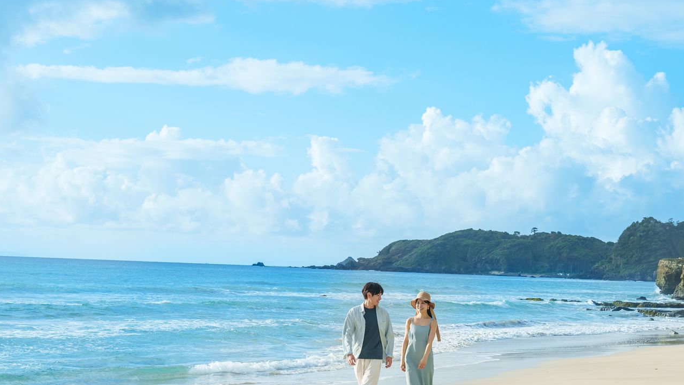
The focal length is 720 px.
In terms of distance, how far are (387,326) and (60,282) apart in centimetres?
6248

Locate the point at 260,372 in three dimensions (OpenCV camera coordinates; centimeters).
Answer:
(-177, 394, 1599)

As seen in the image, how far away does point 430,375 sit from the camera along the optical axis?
8.84 meters

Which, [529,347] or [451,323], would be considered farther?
[451,323]

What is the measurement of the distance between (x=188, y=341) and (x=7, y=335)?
5.69m

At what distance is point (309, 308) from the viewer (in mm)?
40715

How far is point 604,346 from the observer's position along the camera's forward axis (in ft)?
70.2

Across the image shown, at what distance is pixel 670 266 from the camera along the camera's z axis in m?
61.7

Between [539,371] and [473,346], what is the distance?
6965 millimetres

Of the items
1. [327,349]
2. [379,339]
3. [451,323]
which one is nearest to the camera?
[379,339]

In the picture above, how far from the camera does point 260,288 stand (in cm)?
7128

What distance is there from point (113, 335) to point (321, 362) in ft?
30.1

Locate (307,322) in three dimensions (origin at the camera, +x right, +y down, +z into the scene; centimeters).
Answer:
(-135, 522, 2917)

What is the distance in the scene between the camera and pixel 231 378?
15234 mm

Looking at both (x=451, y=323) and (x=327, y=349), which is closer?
(x=327, y=349)

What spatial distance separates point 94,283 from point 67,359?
52.5m

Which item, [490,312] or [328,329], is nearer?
[328,329]

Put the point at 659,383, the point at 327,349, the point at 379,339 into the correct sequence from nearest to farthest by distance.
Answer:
the point at 379,339, the point at 659,383, the point at 327,349

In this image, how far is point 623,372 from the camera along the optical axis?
14.4 m

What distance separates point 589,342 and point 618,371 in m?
9.33

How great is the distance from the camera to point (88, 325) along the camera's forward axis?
90.0 ft

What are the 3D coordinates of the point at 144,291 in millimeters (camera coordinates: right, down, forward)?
(-15271, 7687, 56985)

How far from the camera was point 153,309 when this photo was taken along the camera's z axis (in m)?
37.2
